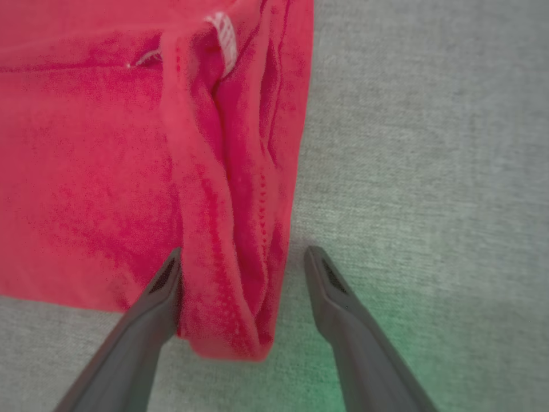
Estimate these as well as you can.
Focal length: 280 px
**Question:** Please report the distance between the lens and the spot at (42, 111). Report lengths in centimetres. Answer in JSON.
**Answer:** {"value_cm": 10.7}

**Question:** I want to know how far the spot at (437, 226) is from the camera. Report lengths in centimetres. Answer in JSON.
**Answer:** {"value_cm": 10.8}

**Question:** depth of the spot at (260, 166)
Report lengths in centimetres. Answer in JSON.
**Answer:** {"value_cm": 9.7}

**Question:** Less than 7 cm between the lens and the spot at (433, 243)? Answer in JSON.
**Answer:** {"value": false}

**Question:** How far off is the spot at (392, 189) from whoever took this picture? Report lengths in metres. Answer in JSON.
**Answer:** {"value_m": 0.110}

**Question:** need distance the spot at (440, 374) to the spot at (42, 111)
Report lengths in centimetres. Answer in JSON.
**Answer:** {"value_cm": 18.2}

